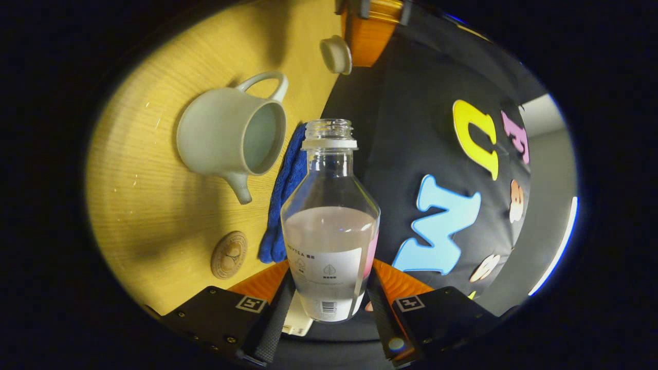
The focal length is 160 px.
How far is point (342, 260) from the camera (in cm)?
7.9
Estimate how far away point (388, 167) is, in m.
0.43
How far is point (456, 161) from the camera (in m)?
0.42
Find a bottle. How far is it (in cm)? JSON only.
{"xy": [329, 226], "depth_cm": 7.9}
